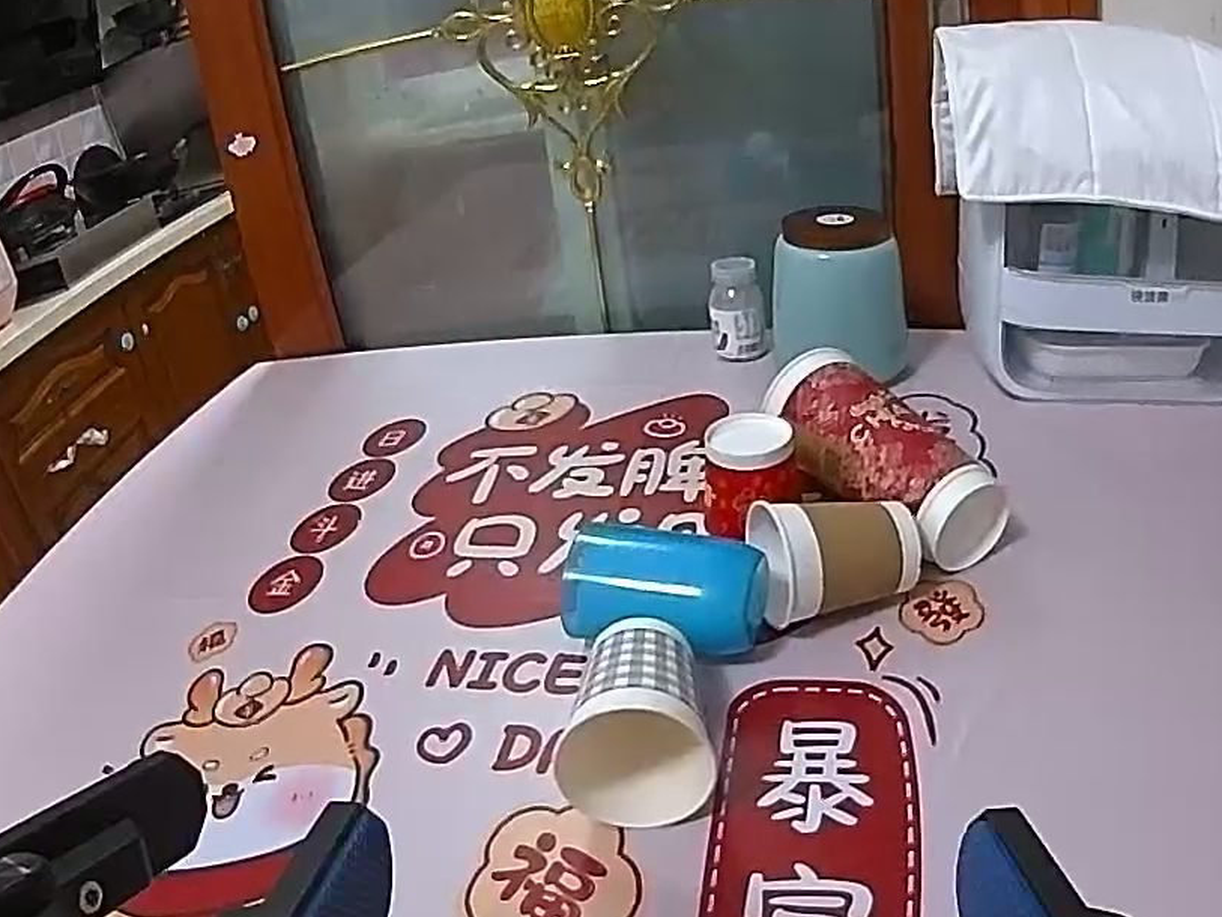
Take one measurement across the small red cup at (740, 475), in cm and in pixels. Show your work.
Actual size ≈ 5.9 cm
Opposite edges: (705, 475), (803, 475)
Size in pixels = 803 - 705 = 98 px
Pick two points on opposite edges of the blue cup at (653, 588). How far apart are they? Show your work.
Actual size ≈ 10.8 cm
Opposite edges: (563, 576), (764, 603)
Size in pixels = √((764 - 563)² + (603 - 576)²) = 203 px
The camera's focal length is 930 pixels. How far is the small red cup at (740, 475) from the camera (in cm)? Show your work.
Depth = focal length × actual size / size in pixels = 930 × 5.9 / 98 = 56.0 cm
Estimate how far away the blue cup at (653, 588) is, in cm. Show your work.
Depth = focal length × actual size / size in pixels = 930 × 10.8 / 203 = 49.5 cm
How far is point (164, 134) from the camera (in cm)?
201.1
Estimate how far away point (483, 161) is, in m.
0.850
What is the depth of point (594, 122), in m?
0.808
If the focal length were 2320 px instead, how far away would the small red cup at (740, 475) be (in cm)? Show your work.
Depth = focal length × actual size / size in pixels = 2320 × 5.9 / 98 = 139.7 cm
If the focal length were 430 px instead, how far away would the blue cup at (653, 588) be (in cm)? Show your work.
Depth = focal length × actual size / size in pixels = 430 × 10.8 / 203 = 22.9 cm
